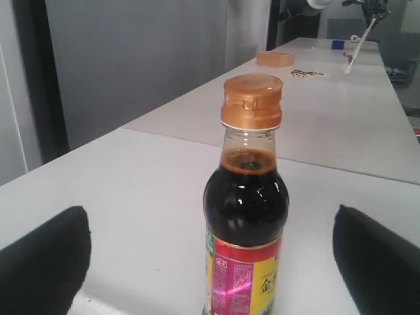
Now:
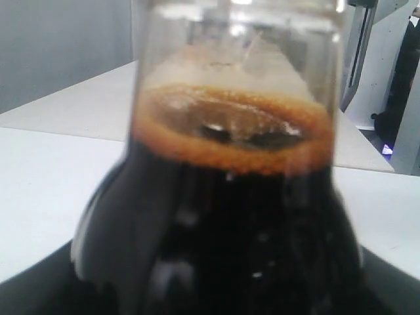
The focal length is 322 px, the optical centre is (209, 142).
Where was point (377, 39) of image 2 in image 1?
out of view
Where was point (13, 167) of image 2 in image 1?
[149, 159]
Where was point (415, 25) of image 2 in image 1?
out of view
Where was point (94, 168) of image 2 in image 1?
[198, 163]
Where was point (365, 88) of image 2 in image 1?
out of view
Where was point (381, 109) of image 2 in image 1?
out of view
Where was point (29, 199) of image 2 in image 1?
[162, 180]
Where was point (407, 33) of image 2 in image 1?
out of view
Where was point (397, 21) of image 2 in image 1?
out of view
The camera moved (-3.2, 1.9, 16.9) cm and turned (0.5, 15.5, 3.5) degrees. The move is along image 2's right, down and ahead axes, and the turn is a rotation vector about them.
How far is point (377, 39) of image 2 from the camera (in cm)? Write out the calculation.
Match in image 1: out of view, so can't triangulate
Depth ≈ 242.9 cm
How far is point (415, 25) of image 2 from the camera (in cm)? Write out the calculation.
Match in image 1: out of view, so can't triangulate
Depth ≈ 230.5 cm
